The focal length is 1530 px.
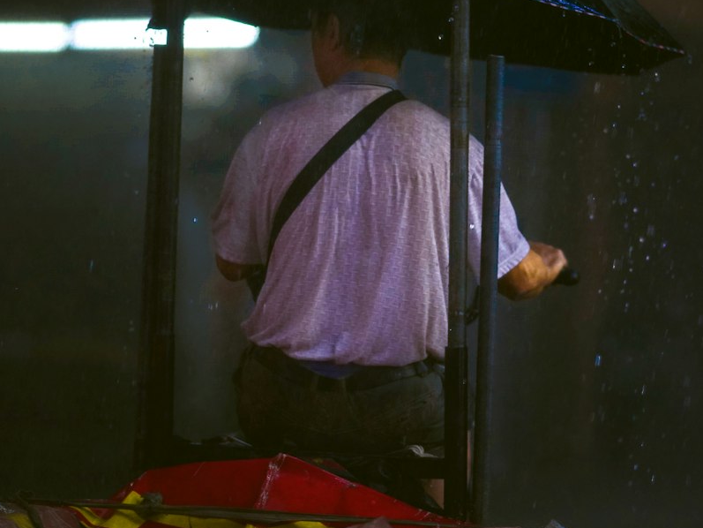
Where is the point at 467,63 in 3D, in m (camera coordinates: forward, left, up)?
(3.49, -0.27, 0.46)

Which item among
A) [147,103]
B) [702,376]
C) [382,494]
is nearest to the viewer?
[382,494]

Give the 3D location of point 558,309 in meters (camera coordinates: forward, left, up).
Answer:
(10.73, -1.46, -0.32)

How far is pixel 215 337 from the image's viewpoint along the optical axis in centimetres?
952

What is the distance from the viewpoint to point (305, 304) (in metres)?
3.55

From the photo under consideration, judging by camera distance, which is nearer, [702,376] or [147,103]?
[147,103]

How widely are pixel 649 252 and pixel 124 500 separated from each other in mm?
8666

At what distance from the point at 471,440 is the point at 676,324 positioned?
26.1 ft

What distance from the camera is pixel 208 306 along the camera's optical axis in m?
9.53

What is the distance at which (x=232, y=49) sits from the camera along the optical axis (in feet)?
31.5

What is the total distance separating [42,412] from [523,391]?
327 centimetres

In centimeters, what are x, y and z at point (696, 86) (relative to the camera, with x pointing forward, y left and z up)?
(1190, -272, 140)

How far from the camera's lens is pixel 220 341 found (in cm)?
953

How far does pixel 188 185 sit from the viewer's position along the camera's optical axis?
31.3 feet

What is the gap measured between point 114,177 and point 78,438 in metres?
1.55

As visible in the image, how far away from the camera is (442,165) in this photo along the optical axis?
11.9 feet

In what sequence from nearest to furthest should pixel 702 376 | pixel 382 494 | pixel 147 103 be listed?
pixel 382 494, pixel 147 103, pixel 702 376

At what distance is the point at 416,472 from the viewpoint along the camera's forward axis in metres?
3.45

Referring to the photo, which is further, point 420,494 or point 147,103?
point 147,103

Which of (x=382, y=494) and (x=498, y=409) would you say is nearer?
(x=382, y=494)

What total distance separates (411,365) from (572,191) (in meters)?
7.47

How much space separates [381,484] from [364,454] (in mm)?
183

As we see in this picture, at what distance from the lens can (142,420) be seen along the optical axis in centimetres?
370
